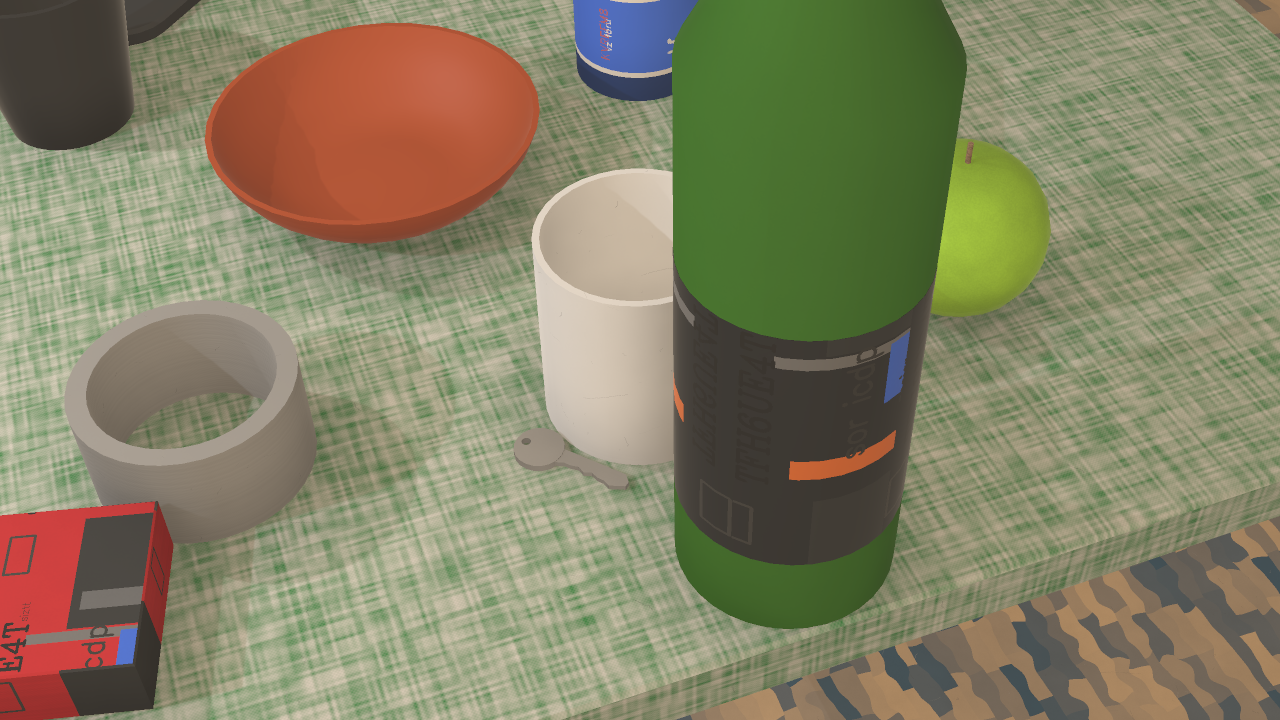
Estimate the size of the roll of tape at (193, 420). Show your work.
True span ~ 10.3 cm
Opposite edges: (156, 308), (232, 535)
Apparent span = sqrt((232 - 156)**2 + (535 - 308)**2) = 239 px
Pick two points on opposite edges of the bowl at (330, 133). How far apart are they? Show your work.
True span ~ 15.9 cm
Opposite edges: (205, 133), (534, 133)
Apparent span = 534 - 205 = 329 px
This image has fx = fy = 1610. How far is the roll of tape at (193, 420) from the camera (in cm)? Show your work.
Depth = focal length * true span / apparent span = 1610 * 10.3 / 239 = 69.4 cm
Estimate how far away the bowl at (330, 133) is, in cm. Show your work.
Depth = focal length * true span / apparent span = 1610 * 15.9 / 329 = 77.8 cm
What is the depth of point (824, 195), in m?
0.47
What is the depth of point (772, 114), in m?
0.45
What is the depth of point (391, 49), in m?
0.84
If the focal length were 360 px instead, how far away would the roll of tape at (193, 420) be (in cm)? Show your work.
Depth = focal length * true span / apparent span = 360 * 10.3 / 239 = 15.5 cm
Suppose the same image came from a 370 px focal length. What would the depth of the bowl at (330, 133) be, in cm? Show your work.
Depth = focal length * true span / apparent span = 370 * 15.9 / 329 = 17.9 cm
